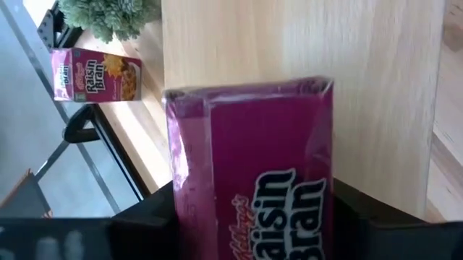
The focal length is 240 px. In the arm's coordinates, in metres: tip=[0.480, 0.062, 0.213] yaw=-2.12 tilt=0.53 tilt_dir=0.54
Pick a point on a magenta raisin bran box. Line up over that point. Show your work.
Magenta raisin bran box: at (249, 131)
Going straight down, the gripper lands at: (292, 148)
Gap right in the picture ≈ 0.018 m (measured parallel to the ground, though from here the point appears left of the landing spot)
Gap up in the picture ≈ 0.025 m
Picture right, in the arm's axes = (cos(yaw), sin(yaw)) = (cos(-2.12), sin(-2.12)) = (-0.522, -0.853)
Picture up, in the arm's axes = (-sin(yaw), cos(yaw)) = (0.853, -0.522)
Move = gap right · picture right + gap up · picture up = 0.018 · (-0.522, -0.853) + 0.025 · (0.853, -0.522) = (0.012, -0.028) m
New position = tip + move = (0.480, 0.062) + (0.012, -0.028) = (0.492, 0.034) m
Length of the move = √(0.012² + (-0.028)²) = 0.030 m
Lined up already (within 0.02 m)? 0.030 ≥ 0.02, so no
